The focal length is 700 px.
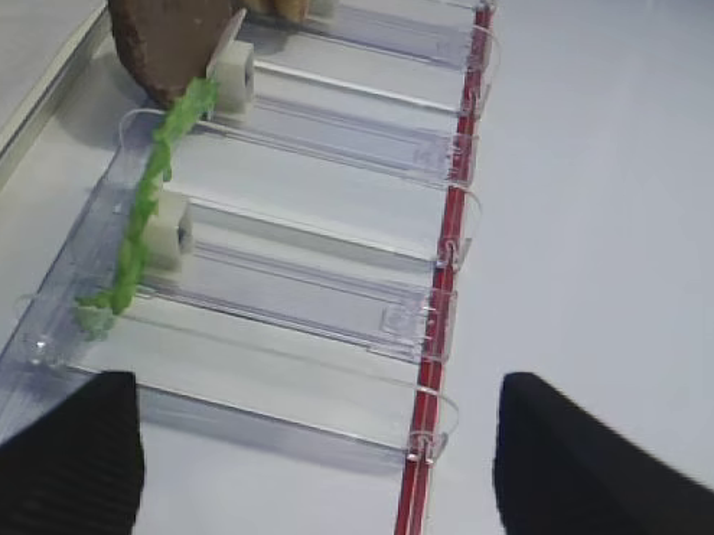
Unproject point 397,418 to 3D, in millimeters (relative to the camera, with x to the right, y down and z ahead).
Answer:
(18, 66, 310)

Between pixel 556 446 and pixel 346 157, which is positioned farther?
pixel 346 157

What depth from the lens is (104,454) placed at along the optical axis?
0.101 meters

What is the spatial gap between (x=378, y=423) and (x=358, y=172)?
0.487ft

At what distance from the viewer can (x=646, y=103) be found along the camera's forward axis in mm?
466

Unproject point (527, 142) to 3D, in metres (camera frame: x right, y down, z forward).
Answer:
(0.102, -0.075, 0.428)

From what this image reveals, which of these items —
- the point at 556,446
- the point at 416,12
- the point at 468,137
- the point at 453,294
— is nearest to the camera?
the point at 556,446

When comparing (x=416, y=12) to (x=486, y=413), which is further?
(x=416, y=12)

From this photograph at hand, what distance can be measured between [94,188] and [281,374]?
142 millimetres

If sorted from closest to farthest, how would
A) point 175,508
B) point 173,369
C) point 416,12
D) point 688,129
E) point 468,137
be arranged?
point 175,508 → point 173,369 → point 468,137 → point 688,129 → point 416,12

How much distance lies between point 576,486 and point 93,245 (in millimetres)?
295

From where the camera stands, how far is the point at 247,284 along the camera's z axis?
1.111ft

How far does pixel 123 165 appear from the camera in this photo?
0.371m

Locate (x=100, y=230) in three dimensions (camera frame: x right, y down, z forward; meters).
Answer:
(-0.127, -0.019, 0.344)

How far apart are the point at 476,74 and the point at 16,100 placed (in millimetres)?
277

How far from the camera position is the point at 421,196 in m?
0.389

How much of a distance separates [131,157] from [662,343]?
0.945ft

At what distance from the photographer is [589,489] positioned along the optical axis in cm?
8.7

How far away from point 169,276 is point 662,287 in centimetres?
25.2

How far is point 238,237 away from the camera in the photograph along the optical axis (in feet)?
1.163

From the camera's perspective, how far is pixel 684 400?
0.338 m

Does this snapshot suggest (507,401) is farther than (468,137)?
No

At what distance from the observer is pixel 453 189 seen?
1.299 feet
